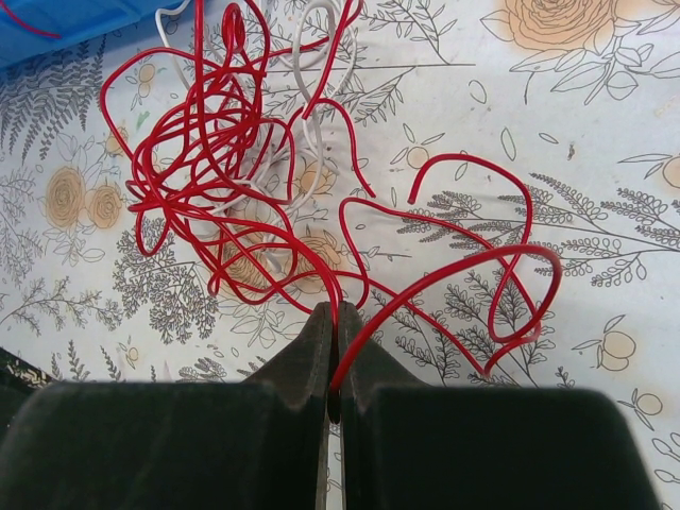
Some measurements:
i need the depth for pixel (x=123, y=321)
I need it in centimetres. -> Approximately 23.9 centimetres.
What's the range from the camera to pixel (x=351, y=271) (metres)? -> Approximately 0.181 metres.
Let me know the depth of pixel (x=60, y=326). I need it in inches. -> Approximately 10.4 inches.
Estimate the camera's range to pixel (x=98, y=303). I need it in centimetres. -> Approximately 24.9 centimetres.
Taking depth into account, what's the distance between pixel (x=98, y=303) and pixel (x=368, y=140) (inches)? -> Approximately 7.4 inches.
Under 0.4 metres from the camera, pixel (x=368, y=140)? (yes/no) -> Yes.
